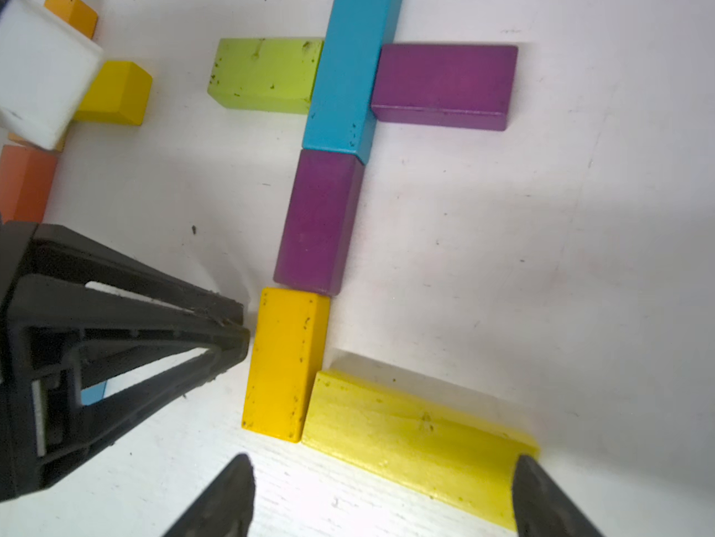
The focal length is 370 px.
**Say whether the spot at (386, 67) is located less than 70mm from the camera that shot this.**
no

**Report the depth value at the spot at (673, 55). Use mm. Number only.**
141

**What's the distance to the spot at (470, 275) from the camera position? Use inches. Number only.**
6.2

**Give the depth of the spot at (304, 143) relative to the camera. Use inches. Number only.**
6.8

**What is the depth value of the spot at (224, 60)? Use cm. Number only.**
19.3

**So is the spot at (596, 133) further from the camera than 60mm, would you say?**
yes

